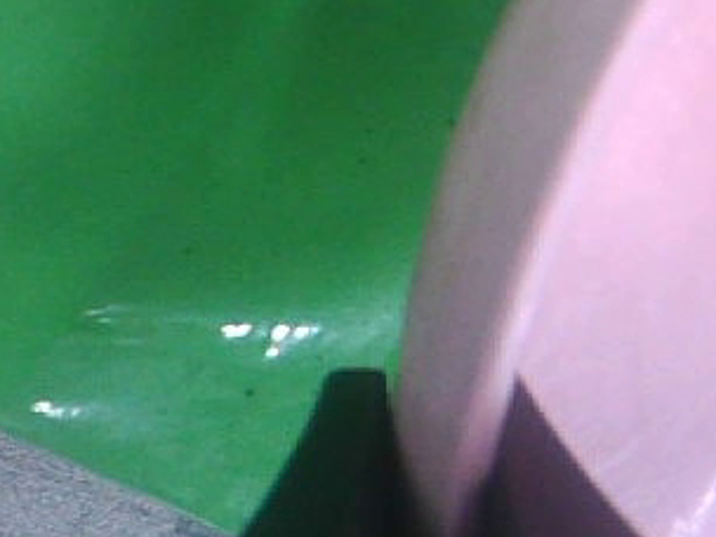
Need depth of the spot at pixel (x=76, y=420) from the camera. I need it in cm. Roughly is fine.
Estimated at 22 cm.
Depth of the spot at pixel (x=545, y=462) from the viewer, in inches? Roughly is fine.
I'd estimate 4 in.
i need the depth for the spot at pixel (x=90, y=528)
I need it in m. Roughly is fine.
1.04 m from the camera.
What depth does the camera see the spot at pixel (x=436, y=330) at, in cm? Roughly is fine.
I'd estimate 9 cm.
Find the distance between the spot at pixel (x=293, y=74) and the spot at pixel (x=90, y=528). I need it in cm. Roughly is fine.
I get 89 cm.
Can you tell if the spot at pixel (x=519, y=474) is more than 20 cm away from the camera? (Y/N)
N
